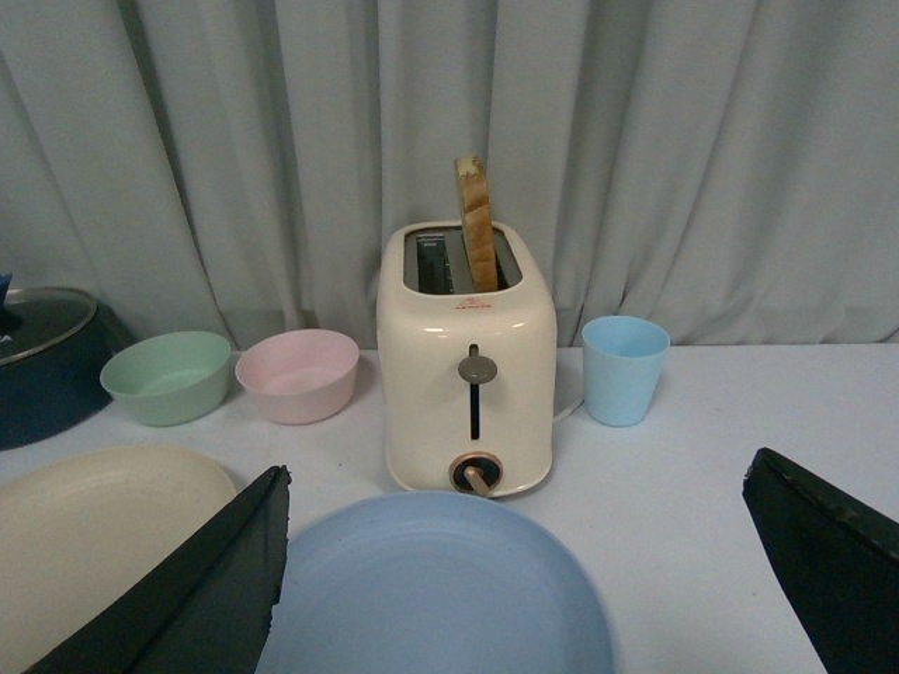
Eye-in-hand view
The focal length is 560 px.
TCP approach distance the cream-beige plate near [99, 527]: 21.4 centimeters
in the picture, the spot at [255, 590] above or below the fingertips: below
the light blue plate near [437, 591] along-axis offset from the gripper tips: 15.6 centimeters
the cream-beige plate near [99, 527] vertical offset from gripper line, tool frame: down by 25.8 centimeters
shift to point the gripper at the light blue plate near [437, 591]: left by 1.7 centimeters, down by 25.1 centimeters
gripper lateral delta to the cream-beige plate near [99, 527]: left by 27.3 centimeters
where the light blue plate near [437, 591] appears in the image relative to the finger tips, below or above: below
